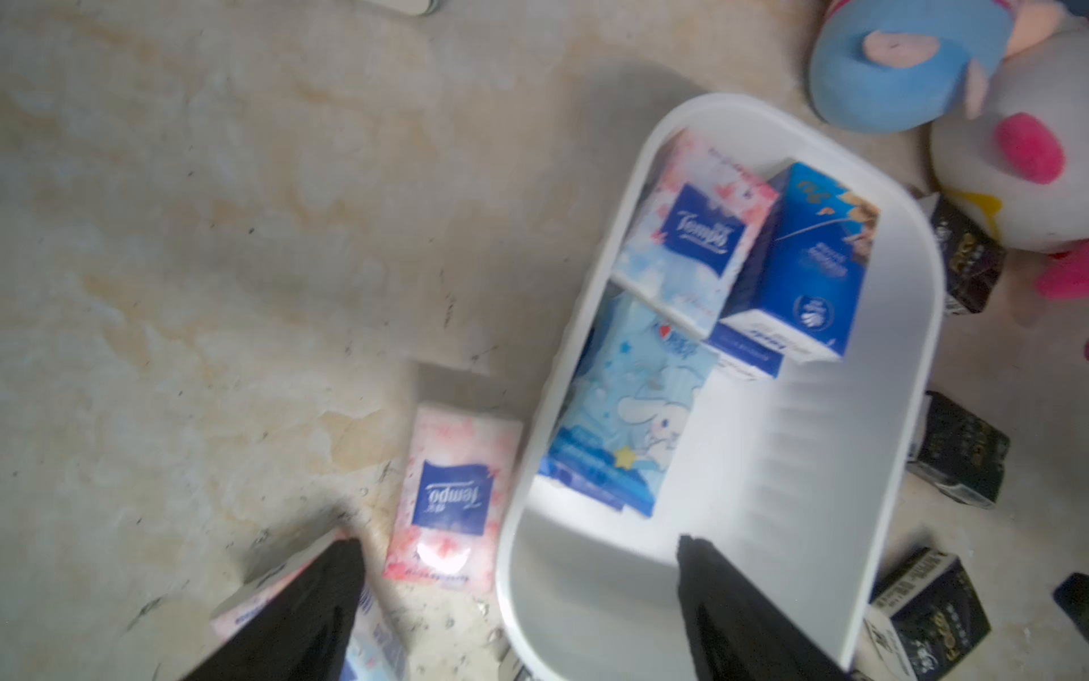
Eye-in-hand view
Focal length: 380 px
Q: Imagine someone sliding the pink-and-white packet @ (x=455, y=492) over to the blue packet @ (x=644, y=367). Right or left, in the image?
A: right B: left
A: A
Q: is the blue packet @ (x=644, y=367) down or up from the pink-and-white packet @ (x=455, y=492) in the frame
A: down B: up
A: B
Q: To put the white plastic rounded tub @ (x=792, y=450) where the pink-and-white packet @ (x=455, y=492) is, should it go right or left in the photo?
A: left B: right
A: A
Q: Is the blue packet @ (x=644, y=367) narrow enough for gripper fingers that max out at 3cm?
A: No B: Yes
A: A
